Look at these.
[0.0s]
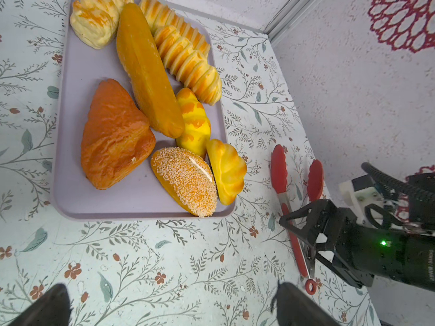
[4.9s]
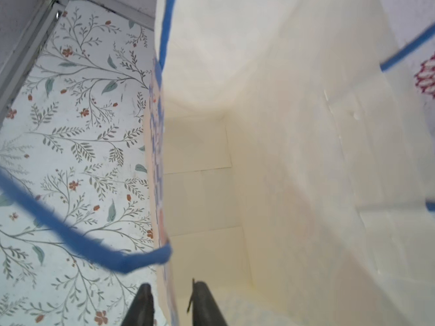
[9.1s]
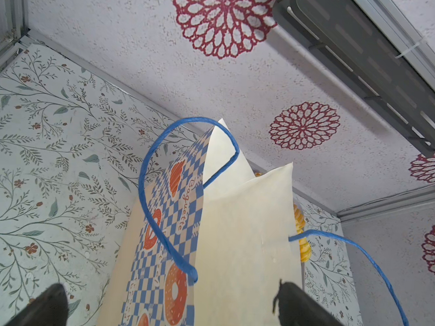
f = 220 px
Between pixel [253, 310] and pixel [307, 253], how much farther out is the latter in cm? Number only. 36.7
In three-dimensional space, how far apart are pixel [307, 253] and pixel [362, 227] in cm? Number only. 43.0
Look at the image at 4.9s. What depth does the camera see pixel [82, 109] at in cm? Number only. 32.9
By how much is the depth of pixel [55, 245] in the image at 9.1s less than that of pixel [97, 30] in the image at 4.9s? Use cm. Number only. 5.3
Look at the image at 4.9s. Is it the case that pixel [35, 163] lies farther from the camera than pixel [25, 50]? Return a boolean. False
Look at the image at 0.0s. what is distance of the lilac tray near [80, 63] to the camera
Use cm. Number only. 29.3
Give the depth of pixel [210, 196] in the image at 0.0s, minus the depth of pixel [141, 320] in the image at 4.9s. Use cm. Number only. 23.2
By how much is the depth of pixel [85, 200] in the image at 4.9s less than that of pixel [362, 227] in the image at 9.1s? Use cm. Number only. 63.2
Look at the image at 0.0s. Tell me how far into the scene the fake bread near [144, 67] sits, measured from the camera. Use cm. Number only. 29.4
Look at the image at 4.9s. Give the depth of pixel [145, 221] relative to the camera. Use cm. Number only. 32.7
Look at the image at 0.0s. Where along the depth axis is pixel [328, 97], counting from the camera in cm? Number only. 62.2
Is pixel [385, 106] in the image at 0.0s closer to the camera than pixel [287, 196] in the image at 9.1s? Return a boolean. False
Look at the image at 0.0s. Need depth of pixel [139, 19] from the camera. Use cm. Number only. 31.7
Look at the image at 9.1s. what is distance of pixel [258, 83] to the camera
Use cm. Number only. 57.4
